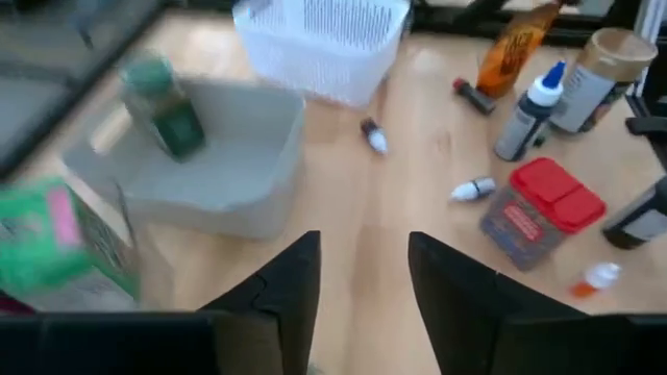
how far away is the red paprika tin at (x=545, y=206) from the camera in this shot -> Around 25.9 cm
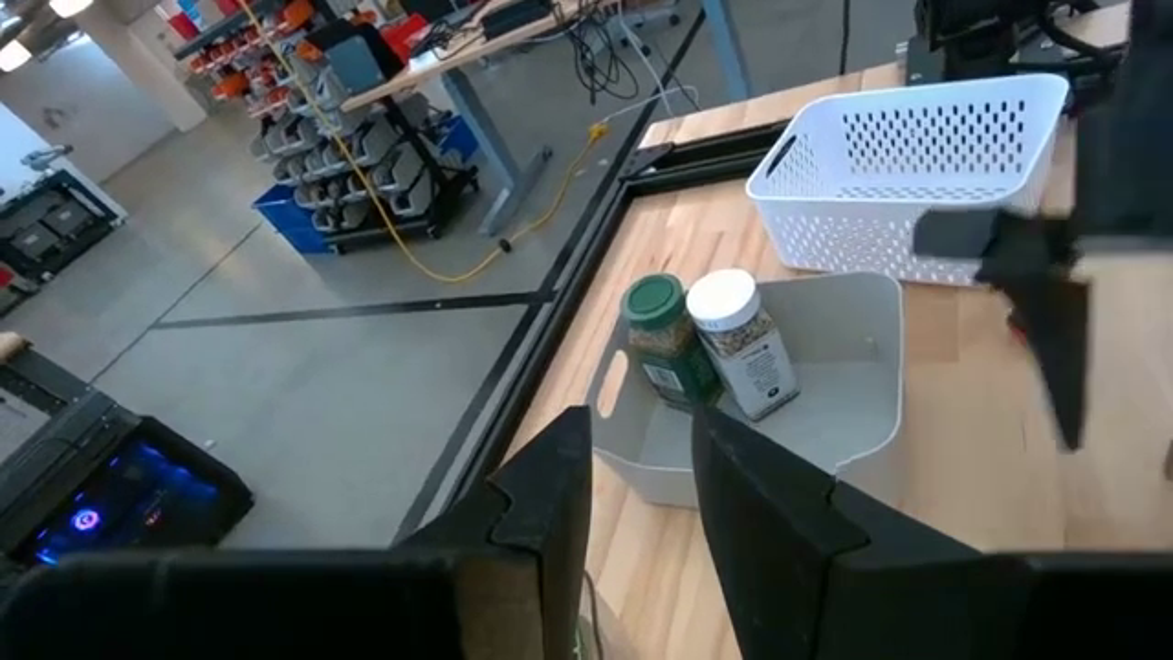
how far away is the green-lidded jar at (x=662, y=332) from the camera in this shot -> Around 39.7 cm
